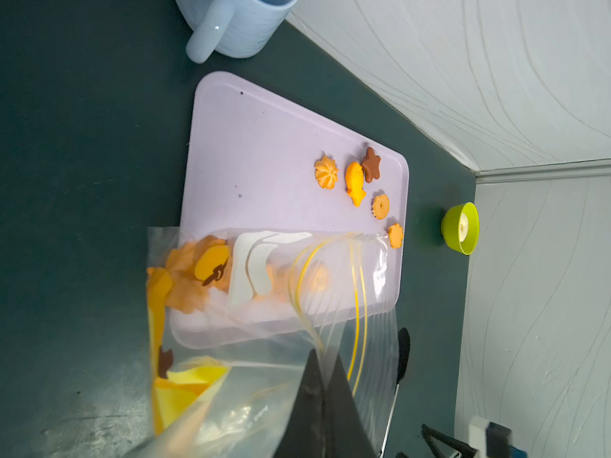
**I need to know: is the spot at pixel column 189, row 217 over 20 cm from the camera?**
Yes

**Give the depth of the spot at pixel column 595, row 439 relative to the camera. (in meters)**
~0.508 m

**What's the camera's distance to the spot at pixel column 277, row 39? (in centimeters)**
~31.5 cm

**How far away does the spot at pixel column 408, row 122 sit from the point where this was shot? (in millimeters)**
~490 mm

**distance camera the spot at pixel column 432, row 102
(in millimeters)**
~444 mm

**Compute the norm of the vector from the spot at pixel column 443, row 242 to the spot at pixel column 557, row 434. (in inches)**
~18.3 in

